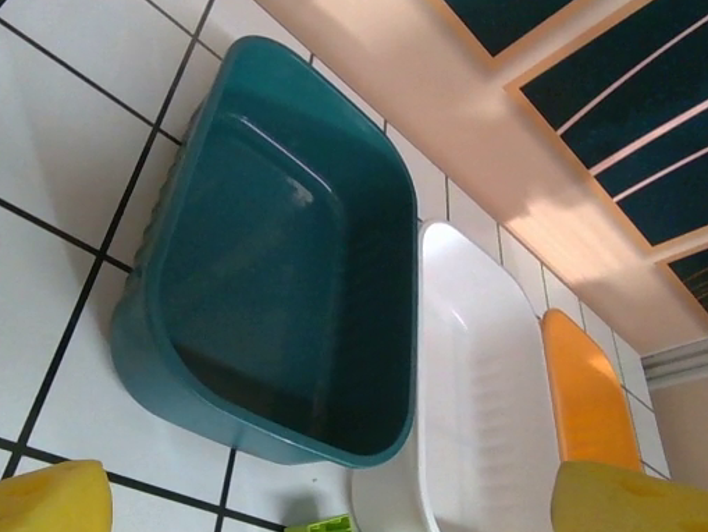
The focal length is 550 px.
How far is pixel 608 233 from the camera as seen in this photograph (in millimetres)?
688

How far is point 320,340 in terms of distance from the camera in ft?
1.168

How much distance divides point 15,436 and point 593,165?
1.915 ft

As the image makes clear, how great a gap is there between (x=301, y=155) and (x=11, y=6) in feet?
0.644

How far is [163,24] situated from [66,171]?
154mm

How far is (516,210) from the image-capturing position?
0.664m

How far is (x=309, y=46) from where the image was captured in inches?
20.03

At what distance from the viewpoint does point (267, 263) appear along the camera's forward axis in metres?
0.351

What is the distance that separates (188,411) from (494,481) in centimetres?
27.8

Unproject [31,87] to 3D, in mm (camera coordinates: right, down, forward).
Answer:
(-169, -94, 279)

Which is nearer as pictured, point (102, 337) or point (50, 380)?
point (50, 380)

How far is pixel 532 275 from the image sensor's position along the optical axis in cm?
68.0

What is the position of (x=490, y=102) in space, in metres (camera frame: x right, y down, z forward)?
(0.132, -0.159, 0.550)

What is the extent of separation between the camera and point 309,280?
374 millimetres

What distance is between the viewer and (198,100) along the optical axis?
0.369 metres

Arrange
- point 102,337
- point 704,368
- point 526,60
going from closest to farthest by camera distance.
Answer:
point 102,337
point 526,60
point 704,368

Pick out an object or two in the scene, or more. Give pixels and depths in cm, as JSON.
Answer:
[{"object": "dark teal tray", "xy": [283, 269], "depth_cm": 36.0}]

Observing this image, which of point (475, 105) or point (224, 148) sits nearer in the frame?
point (224, 148)
